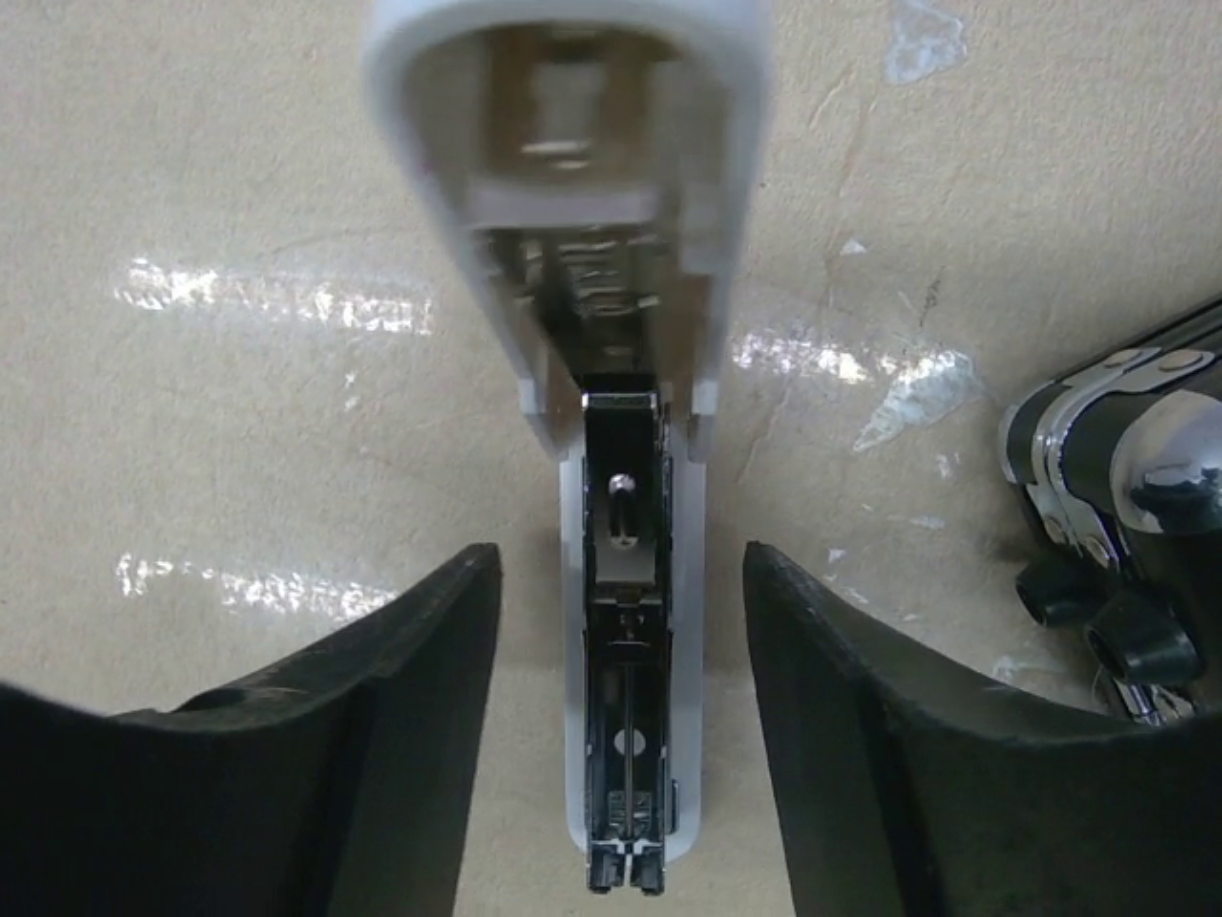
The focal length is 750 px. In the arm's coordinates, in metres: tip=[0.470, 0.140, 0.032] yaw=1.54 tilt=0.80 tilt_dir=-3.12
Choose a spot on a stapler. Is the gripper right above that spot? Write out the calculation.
Stapler: pixel (575, 138)
Going straight down, the gripper lands at: (619, 560)
Offset right in the picture ≈ 0.002 m
Offset up in the picture ≈ 0.052 m
Picture right, in the arm's axes = (cos(yaw), sin(yaw)) = (cos(1.54), sin(1.54)) = (0.031, 1.000)
Picture up, in the arm's axes = (-sin(yaw), cos(yaw)) = (-1.000, 0.031)
Move = offset right × picture right + offset up × picture up = 0.002 × (0.031, 1.000) + 0.052 × (-1.000, 0.031) = (-0.052, 0.004) m
Target = tip + move = (0.470, 0.140) + (-0.052, 0.004) = (0.418, 0.144) m
Length of the move = √((-0.052)² + 0.004²) = 0.052 m
Lined up (within 0.02 m)? 0.052 ≥ 0.02, so no
